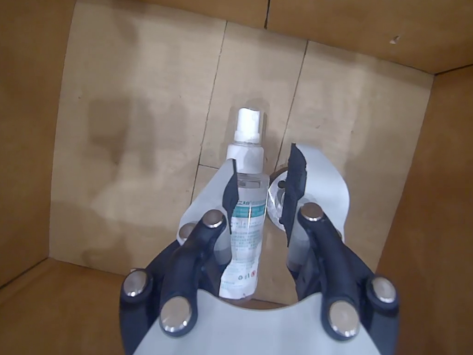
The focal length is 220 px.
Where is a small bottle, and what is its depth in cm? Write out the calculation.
Position in the image: (239, 278)
Opposite edges: (240, 300), (250, 109)
Apparent span = sqrt((250 - 240)**2 + (300 - 109)**2) = 191 px
Real span ~ 13.3 cm
Depth = focal length * real span / apparent span = 220 * 13.3 / 191 = 15.3 cm
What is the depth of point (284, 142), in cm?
17.3
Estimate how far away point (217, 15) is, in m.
0.150
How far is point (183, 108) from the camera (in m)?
0.165
